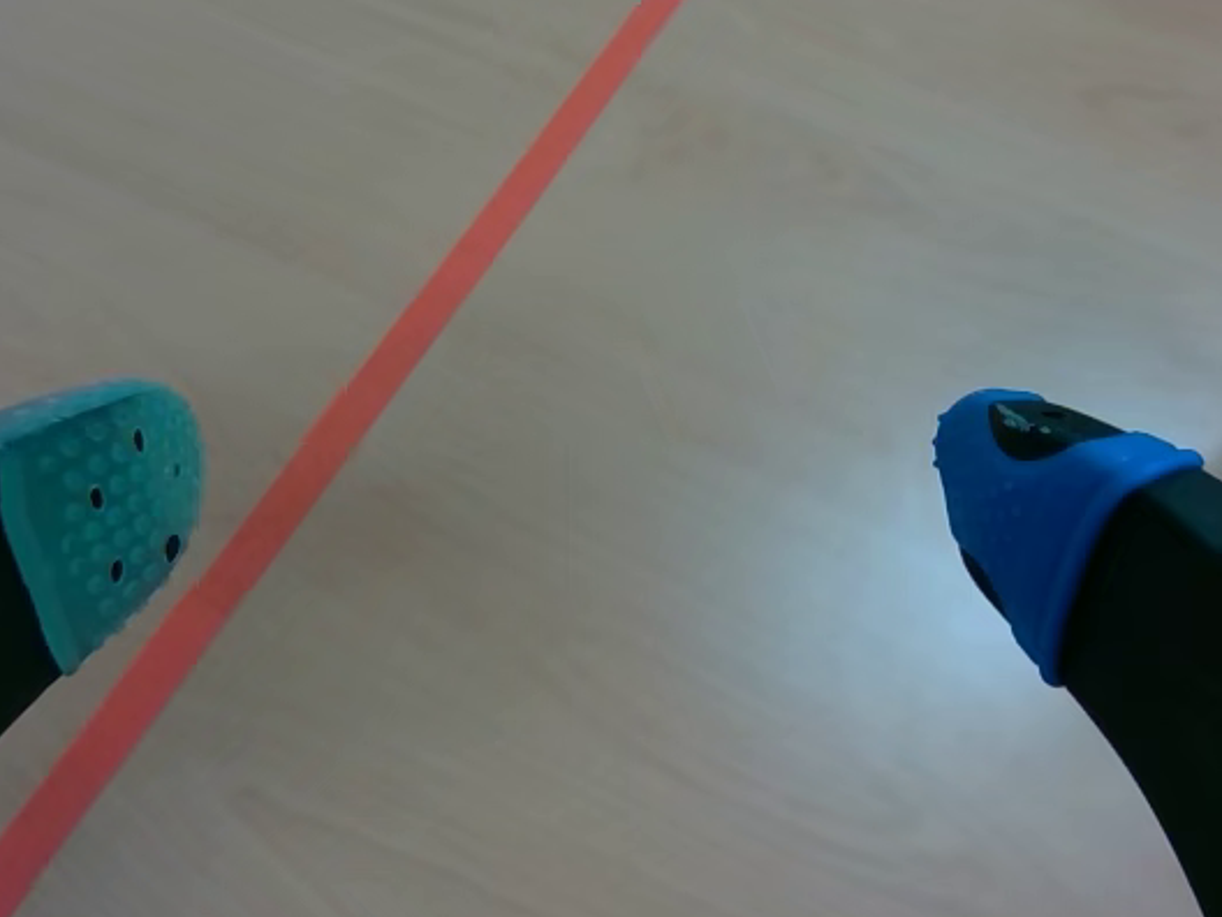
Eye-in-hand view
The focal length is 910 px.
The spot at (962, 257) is zero centimetres above the tabletop.
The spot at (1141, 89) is zero centimetres above the tabletop.
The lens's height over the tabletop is thirty-two centimetres.
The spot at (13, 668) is twenty-four centimetres above the tabletop.
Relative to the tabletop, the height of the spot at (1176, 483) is twenty-five centimetres.
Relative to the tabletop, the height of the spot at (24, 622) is twenty-four centimetres.
